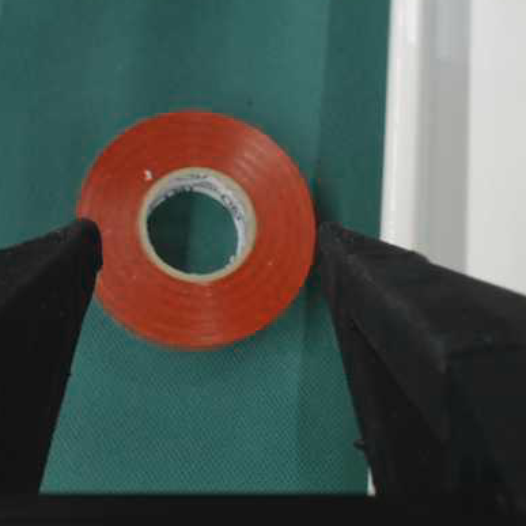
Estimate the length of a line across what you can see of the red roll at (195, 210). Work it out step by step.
Physical size: about 7.5 cm
Endpoints: (172, 113), (228, 345)
Size in the image = sqrt((228 - 172)^2 + (345 - 113)^2) = 239 px
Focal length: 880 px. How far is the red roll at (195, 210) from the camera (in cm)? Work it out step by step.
Distance = focal length * physical size / size in the image = 880 * 7.5 / 239 = 27.6 cm
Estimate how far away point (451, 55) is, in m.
0.322
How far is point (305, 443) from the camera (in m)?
0.277
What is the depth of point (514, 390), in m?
0.081
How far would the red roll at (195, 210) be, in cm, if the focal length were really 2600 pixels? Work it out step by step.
Distance = focal length * physical size / size in the image = 2600 * 7.5 / 239 = 81.6 cm
